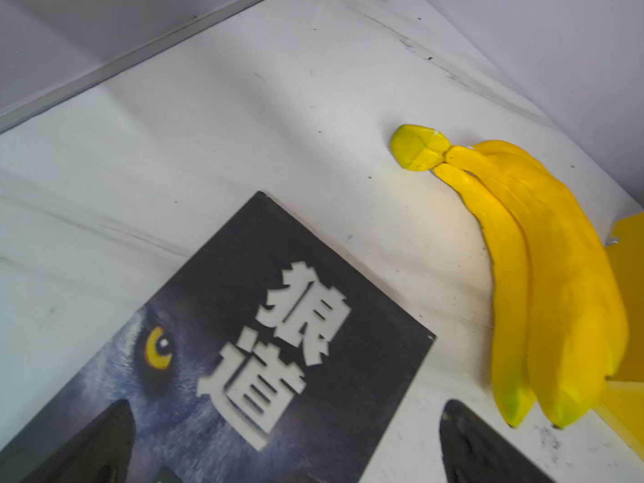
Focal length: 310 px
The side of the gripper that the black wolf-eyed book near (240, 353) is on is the left.
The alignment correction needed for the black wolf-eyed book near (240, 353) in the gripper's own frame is 2.9cm left and 4.2cm down.
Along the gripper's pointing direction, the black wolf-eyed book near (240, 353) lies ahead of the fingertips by 6.7cm.
